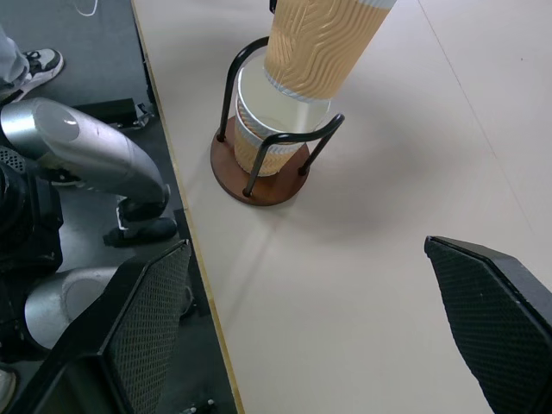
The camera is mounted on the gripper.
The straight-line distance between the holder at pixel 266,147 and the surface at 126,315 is 19.2 cm.
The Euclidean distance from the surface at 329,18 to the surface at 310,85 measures 4.6 cm.
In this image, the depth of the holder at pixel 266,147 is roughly 24.4 cm.
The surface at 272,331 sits 32.4 cm from the camera.
